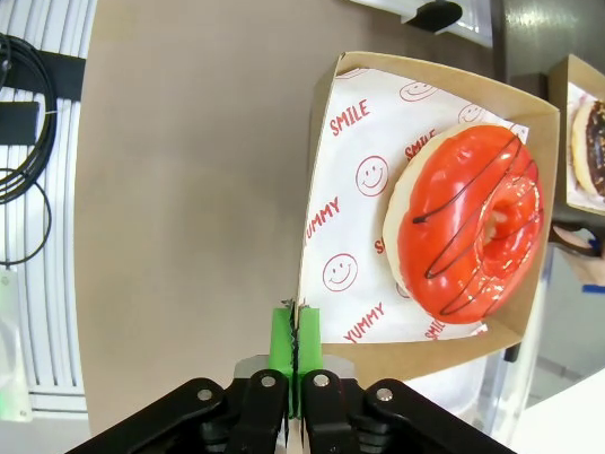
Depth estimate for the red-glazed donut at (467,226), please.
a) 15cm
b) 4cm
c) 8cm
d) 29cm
a)
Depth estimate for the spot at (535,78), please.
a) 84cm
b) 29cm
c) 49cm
b)
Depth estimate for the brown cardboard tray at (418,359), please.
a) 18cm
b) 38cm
a)
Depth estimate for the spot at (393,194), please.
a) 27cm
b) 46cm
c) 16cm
c)
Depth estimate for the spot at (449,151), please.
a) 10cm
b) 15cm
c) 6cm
b)
